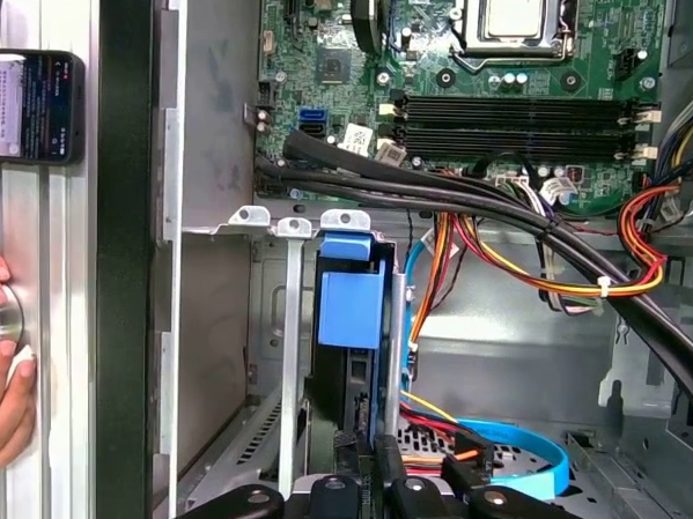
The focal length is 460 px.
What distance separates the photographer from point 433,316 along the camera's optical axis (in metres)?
0.313

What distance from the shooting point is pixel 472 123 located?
0.925 feet

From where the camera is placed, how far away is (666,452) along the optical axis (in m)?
0.246

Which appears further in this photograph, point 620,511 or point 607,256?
point 607,256

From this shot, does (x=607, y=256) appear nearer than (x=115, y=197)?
No

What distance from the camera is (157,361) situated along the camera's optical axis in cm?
15.6

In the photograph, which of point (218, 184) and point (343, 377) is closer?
point (343, 377)

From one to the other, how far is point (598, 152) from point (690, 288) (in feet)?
0.303

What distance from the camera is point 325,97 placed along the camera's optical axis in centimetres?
29.6

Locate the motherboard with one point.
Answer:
(511, 65)

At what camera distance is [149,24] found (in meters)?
0.145

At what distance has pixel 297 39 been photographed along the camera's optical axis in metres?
0.294

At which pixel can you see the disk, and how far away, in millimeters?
(346, 313), 159 millimeters

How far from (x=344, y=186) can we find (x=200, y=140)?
0.245 ft

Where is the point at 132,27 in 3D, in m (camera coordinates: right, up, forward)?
(-0.069, 0.075, 0.145)

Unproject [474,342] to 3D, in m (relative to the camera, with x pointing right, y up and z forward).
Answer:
(0.087, -0.057, 0.311)

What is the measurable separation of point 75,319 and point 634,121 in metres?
0.402

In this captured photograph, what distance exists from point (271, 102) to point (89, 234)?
173 millimetres

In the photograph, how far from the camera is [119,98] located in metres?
0.147
